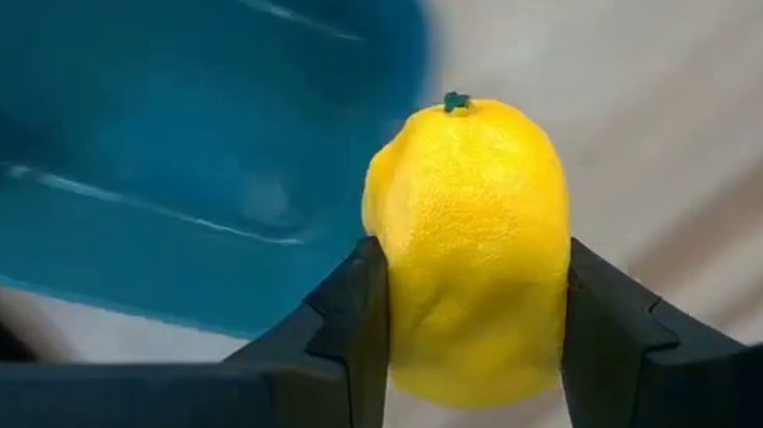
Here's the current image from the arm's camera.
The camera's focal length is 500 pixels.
Prompt: how long is the thing, the yellow lemon
Give it in mm.
Response: 62

Prompt: Estimate the camera's range to the yellow lemon. Give it in mm.
Response: 90

Prompt: For my lab report, what is the width of the yellow lemon (mm)?
Response: 35

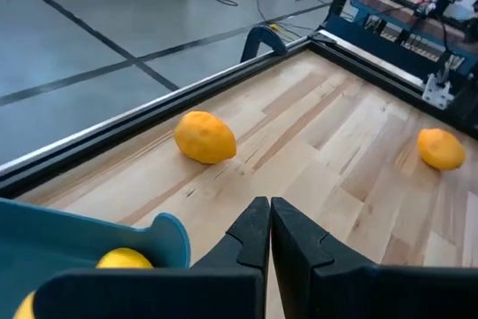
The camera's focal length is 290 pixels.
Prompt: Estimate the camera's range to the lemon located at <122, 258>. Give it in mm.
Response: 207

Prompt: For my lab report, what is the width of the orange-yellow round fruit located at <204, 138> (mm)?
Response: 74

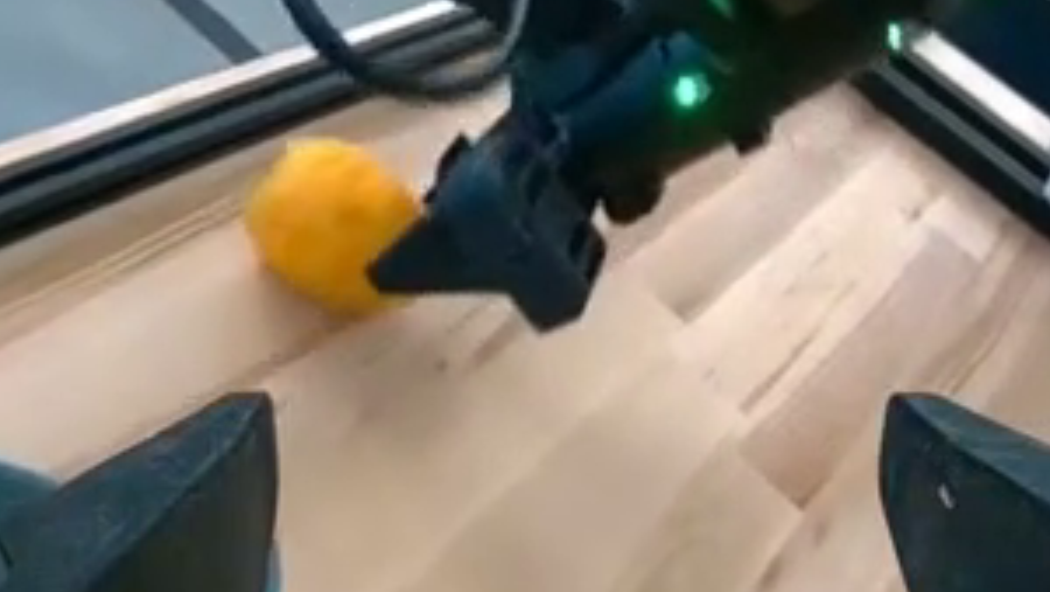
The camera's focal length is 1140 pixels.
Prompt: Estimate the camera's range to the orange-yellow round fruit located at <330, 211>. Give it in mm.
Response: 415

